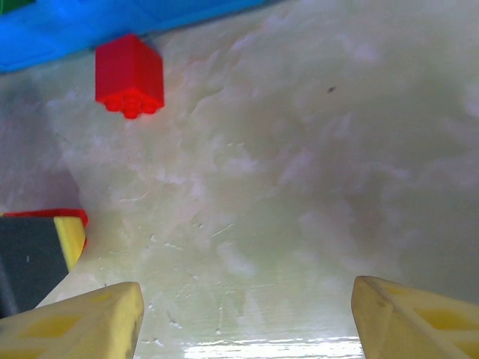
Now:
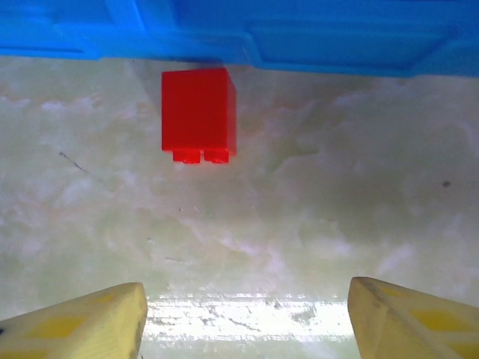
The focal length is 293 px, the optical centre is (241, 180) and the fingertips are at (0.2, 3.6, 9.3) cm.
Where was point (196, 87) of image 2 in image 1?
[115, 52]
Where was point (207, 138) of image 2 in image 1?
[122, 85]
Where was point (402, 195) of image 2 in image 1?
[294, 108]
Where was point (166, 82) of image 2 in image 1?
[97, 54]
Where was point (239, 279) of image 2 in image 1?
[171, 207]
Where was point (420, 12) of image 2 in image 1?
out of view
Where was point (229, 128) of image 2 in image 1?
[146, 79]
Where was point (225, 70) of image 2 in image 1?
[135, 37]
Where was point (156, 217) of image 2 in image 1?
[113, 167]
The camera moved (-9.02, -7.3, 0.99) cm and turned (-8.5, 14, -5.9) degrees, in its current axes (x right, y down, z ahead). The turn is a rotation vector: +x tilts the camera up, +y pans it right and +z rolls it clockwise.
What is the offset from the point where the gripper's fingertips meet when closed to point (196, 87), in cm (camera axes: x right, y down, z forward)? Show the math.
Match in image 1: (115, 52)
Lens distortion: small
Corrected for the turn = (115, 52) rotated by (8.5, -14, 5.9) degrees = (21, -50)
Disparity in x = 21 - 196 = -175 px
Pixels from centre = 21 - 241 = -220 px
Depth = (focal length * move right - pixels from centre * move ahead) / disparity = (293 * (-9.02) - (-220) * 0.99) / (-175) = (-2642.86 - (-217.8)) / (-175) = -2425.06 / (-175) = 13.9 cm
Right of the camera = (x - centre x) * depth / focal length = (196 - 241) * 13.9 / 293 = -2.1 cm
Down from the camera = (y - centre y) * depth / focal length = (87 - 180) * 13.9 / 293 = -4.4 cm
From the fingertips = (right, down, depth) - fingertips = (-2.1, -4.4, 13.9) - (0.2, 3.6, 9.3) = (-2.3, -8.0, 4.6) cm
Between the fingers? no
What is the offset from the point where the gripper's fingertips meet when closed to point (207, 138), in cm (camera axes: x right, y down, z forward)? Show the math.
Match in image 1: (122, 85)
Lens distortion: small
Corrected for the turn = (122, 85) rotated by (8.5, -14, 5.9) degrees = (30, -4)
Disparity in x = 30 - 207 = -177 px
Pixels from centre = 30 - 241 = -211 px
Depth = (focal length * move right - pixels from centre * move ahead) / disparity = (293 * (-9.02) - (-211) * 0.99) / (-177) = (-2642.86 - (-208.89)) / (-177) = -2433.97 / (-177) = 13.8 cm
Right of the camera = (x - centre x) * depth / focal length = (207 - 241) * 13.8 / 293 = -1.6 cm
Down from the camera = (y - centre y) * depth / focal length = (138 - 180) * 13.8 / 293 = -2.0 cm
From the fingertips = (right, down, depth) - fingertips = (-1.6, -2.0, 13.8) - (0.2, 3.6, 9.3) = (-1.8, -5.6, 4.5) cm
Between the fingers? no
